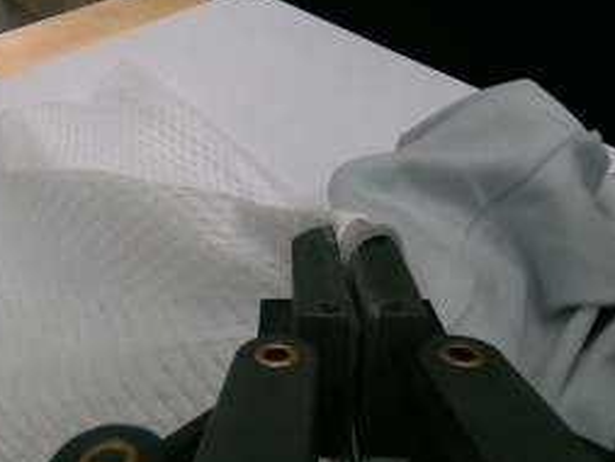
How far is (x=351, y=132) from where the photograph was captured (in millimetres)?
347

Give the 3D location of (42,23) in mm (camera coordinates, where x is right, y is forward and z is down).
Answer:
(-232, 454, -182)

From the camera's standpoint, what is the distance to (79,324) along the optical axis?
21.4 centimetres

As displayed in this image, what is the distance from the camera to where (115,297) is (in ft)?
0.71

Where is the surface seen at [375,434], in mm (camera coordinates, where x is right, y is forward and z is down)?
(10, 78, 30)

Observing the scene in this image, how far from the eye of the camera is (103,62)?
38.5 cm

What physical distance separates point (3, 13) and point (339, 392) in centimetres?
181.2

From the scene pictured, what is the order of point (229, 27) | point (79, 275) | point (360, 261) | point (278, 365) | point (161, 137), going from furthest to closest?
point (229, 27) → point (161, 137) → point (79, 275) → point (360, 261) → point (278, 365)

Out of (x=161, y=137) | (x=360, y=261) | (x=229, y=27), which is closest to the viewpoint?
(x=360, y=261)

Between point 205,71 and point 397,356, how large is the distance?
347 mm

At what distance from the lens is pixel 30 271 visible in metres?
0.24

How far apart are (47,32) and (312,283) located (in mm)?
454

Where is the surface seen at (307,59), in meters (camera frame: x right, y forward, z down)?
(0.000, 0.409, -0.132)

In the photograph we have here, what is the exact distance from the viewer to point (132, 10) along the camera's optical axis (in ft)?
1.57

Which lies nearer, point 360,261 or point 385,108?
point 360,261

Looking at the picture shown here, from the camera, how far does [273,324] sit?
3.45 inches

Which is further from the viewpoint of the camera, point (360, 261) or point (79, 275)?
point (79, 275)

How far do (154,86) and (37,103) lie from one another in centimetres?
7.6

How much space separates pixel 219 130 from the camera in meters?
0.33

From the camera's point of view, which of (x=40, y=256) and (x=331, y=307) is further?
(x=40, y=256)

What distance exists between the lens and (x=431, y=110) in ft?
1.22

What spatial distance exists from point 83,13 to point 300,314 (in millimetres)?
487

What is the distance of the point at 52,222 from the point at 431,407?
22.8cm
